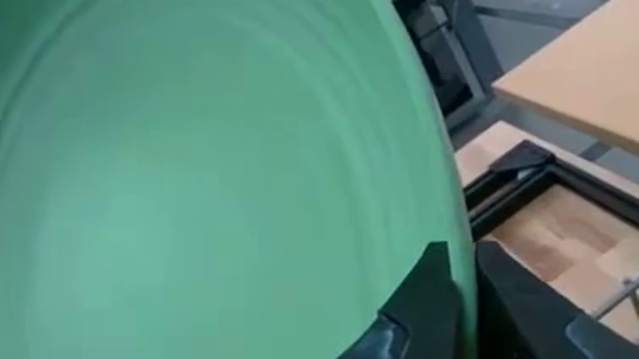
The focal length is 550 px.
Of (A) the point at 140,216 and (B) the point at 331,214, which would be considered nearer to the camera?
(B) the point at 331,214

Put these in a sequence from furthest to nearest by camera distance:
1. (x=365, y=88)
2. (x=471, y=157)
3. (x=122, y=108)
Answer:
(x=471, y=157)
(x=122, y=108)
(x=365, y=88)

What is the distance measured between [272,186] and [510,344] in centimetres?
10.4

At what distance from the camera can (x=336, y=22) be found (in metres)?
0.137

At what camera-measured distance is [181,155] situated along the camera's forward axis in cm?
18.6

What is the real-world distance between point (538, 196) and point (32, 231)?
0.523 metres

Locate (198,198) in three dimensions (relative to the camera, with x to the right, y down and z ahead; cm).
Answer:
(-3.7, 0.6, 18.2)

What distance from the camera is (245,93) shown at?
0.170 metres

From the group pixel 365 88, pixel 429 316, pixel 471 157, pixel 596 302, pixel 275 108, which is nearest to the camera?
pixel 429 316

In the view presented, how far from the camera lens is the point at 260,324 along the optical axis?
16.4 centimetres

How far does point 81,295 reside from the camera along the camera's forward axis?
204mm

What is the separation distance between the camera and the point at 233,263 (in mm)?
172

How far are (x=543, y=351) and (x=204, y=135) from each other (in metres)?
0.138

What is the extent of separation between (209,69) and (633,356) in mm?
148

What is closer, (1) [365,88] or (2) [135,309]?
(1) [365,88]

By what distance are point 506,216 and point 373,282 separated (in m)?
0.506

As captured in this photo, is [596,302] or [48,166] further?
[596,302]

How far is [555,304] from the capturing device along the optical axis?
75 mm

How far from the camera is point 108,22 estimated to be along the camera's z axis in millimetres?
199

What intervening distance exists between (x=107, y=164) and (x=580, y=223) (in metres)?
0.473

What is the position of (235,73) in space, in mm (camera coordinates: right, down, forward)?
(-25, -32, 171)

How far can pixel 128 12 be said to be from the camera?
193 mm

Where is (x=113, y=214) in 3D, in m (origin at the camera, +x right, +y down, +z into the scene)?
(-0.069, 0.012, 0.200)
